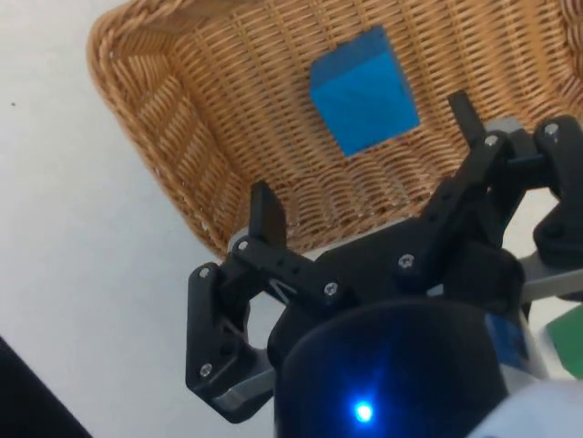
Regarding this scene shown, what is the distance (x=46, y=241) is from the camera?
0.49m

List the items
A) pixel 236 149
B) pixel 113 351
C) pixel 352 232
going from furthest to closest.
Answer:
pixel 113 351
pixel 236 149
pixel 352 232

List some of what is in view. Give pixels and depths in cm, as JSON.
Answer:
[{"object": "wicker basket", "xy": [173, 137], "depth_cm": 37.1}, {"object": "blue cube", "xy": [363, 90], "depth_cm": 32.1}]

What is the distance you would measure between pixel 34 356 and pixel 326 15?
0.46 metres

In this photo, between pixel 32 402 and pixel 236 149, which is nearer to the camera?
pixel 236 149

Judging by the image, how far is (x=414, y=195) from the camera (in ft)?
1.23

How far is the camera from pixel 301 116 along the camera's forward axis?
1.284 ft

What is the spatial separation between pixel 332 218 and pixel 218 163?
0.308ft

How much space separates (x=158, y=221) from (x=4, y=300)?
19.6 centimetres

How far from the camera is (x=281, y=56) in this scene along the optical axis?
1.205ft

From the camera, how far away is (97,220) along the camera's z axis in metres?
0.47

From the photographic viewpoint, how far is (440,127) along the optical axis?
39.0cm

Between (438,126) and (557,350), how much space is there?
0.25m

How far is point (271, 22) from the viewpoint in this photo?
1.167 ft

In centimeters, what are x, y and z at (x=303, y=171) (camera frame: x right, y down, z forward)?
(0.8, -4.4, 41.8)

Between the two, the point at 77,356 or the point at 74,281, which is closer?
the point at 74,281

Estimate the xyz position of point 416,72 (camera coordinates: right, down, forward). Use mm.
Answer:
(82, -103, 368)

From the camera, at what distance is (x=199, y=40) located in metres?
0.36
